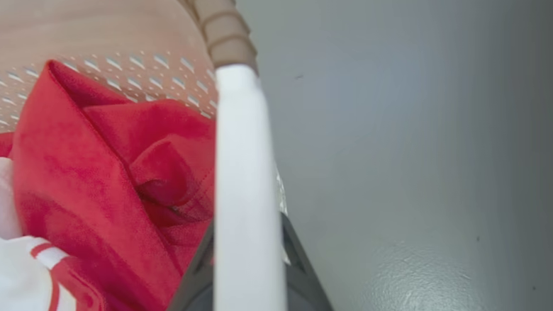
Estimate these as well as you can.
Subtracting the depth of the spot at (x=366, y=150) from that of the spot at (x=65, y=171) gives -0.064 m.
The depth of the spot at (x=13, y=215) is 0.166 m.
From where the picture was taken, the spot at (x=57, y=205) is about 0.144 m away.
